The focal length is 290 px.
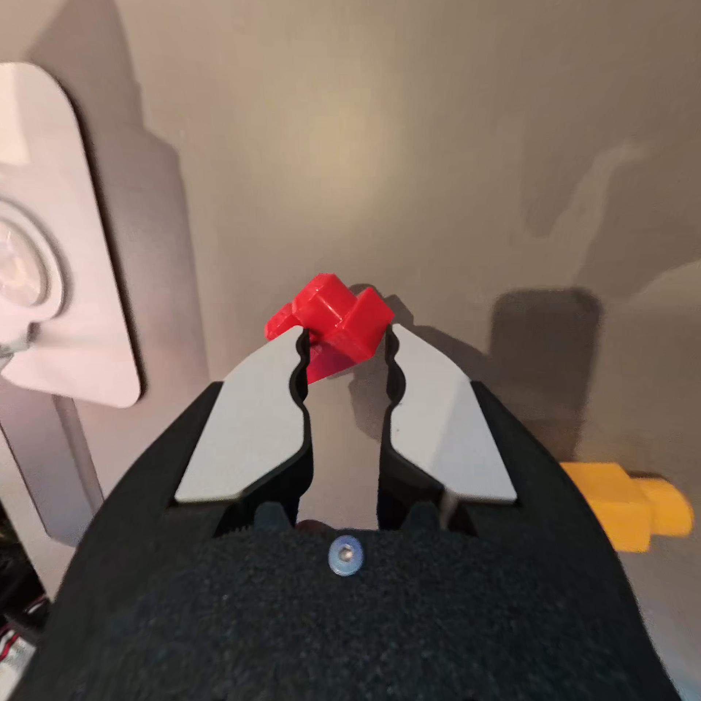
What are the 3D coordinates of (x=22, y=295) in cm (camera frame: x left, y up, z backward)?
(24.5, 4.1, -22.0)

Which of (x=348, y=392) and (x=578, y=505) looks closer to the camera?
(x=578, y=505)

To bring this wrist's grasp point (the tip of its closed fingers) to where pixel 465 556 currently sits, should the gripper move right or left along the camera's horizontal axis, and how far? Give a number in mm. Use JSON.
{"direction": "right", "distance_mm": 20}

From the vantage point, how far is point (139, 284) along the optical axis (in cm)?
20.6

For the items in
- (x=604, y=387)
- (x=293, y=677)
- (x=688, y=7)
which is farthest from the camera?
(x=604, y=387)

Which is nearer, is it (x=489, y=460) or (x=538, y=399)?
(x=489, y=460)

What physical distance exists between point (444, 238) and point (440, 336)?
53 millimetres

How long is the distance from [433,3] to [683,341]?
7.41 inches

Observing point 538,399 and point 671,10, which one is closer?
point 671,10

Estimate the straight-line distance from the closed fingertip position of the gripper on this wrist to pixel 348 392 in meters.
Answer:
0.066

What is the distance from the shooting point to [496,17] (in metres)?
0.118

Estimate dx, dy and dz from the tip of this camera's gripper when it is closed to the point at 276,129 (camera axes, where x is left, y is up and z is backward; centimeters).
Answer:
(3.7, 10.4, -0.8)

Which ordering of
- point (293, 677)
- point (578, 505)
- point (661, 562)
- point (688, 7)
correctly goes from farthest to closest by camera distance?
1. point (661, 562)
2. point (688, 7)
3. point (578, 505)
4. point (293, 677)

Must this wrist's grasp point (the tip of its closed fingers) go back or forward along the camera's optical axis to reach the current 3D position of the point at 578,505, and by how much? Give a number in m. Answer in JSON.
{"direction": "back", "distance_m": 0.083}

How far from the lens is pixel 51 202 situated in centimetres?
19.5

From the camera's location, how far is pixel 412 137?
0.139 m

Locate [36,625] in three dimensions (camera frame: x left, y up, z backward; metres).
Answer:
(0.769, -0.674, -0.721)

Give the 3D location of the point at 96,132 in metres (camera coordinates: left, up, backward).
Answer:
(0.150, 0.129, -0.174)

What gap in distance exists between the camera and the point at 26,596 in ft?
2.705

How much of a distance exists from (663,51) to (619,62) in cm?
1.4

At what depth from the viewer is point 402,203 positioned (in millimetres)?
150

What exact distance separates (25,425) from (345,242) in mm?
385

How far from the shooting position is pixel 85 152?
0.181 meters

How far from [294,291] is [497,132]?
12.7cm

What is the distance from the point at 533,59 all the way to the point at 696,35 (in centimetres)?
5.3

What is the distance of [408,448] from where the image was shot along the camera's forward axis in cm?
7.2

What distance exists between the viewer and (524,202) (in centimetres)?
13.8
